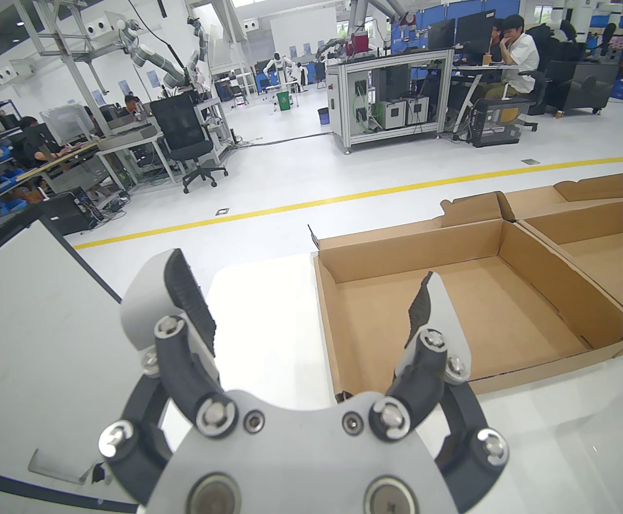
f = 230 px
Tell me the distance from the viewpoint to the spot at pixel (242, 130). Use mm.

approx. 4794 mm

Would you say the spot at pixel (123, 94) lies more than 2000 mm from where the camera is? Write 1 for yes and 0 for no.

1

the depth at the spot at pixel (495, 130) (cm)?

approx. 249.4 cm

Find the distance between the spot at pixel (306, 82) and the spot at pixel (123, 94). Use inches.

approx. 165.3 in

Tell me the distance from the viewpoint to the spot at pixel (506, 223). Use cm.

approx. 36.1 cm

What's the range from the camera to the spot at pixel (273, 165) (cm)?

approx. 315.6 cm

